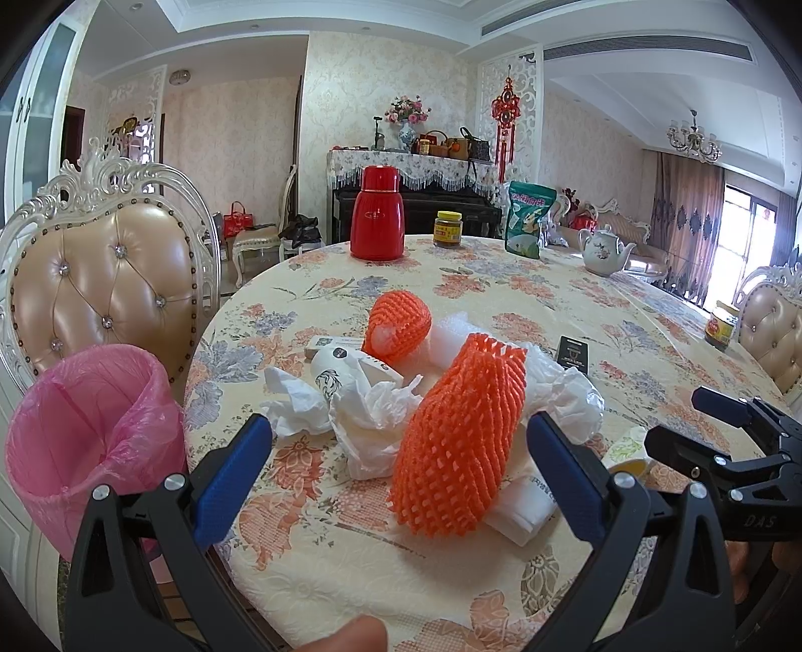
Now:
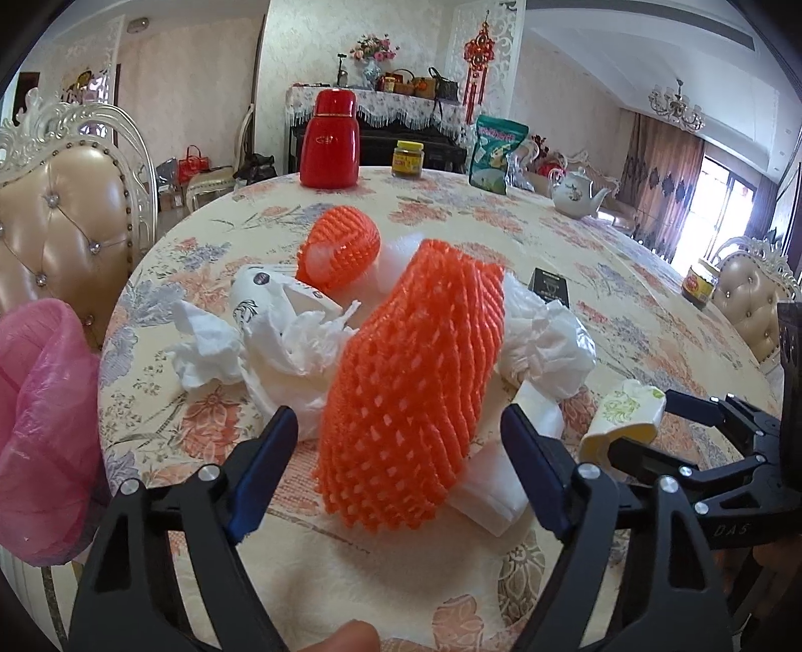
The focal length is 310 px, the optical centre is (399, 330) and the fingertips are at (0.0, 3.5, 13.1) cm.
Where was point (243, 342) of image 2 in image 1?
[333, 404]
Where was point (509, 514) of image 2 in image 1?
[530, 529]
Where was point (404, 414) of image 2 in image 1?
[459, 450]
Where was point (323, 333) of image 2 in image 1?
[394, 399]
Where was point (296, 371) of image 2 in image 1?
[376, 426]
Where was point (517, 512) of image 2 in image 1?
[535, 529]
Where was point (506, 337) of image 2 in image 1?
[530, 399]
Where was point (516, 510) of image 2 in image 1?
[535, 526]
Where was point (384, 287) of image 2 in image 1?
[435, 359]
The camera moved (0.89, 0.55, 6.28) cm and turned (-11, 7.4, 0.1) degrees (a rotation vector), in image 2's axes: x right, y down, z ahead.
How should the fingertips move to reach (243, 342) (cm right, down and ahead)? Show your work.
In image 1: (333, 404)
Lens distortion: too large to triangulate
Depth by eye: about 15.7 cm
Right of the camera: about -8.7 cm
Down from the camera: about 0.7 cm
From the fingertips = (right, down, depth) - fingertips = (-8.7, 0.7, 15.7) - (0.0, 3.5, 13.1) = (-8.7, -2.8, 2.6) cm
Between the fingers? no
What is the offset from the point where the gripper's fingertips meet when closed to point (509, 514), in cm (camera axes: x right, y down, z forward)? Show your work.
In image 1: (530, 529)
Lens distortion: too large to triangulate
Depth by eye: about 11.6 cm
Right of the camera: about 5.0 cm
Down from the camera: about 8.3 cm
From the fingertips = (right, down, depth) - fingertips = (5.0, 8.3, 11.6) - (0.0, 3.5, 13.1) = (5.0, 4.8, -1.5) cm
Between the fingers? no
